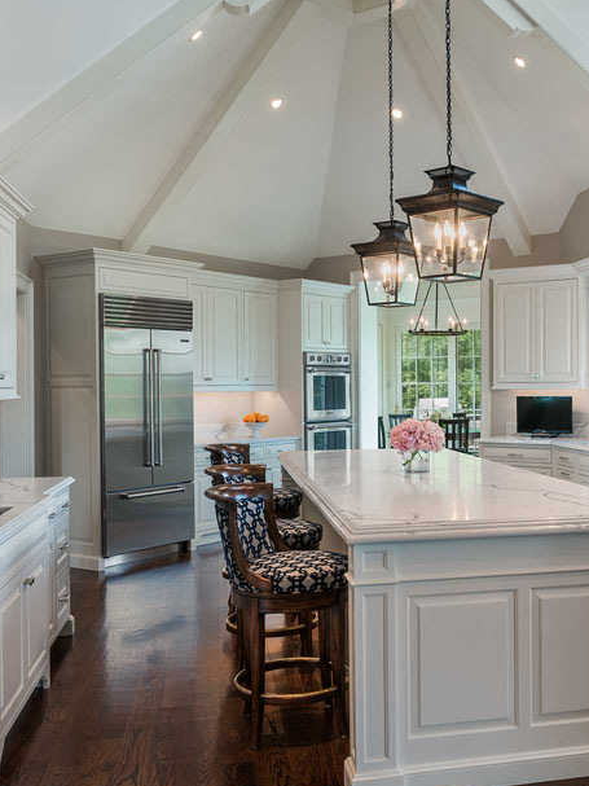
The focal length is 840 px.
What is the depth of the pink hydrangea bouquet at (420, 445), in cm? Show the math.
Opposite edges: (389, 442), (445, 442)
True size: about 29.1 cm
Size in pixels = 445 - 389 = 56 px
Distance = focal length * true size / size in pixels = 840 * 29.1 / 56 = 436.5 cm
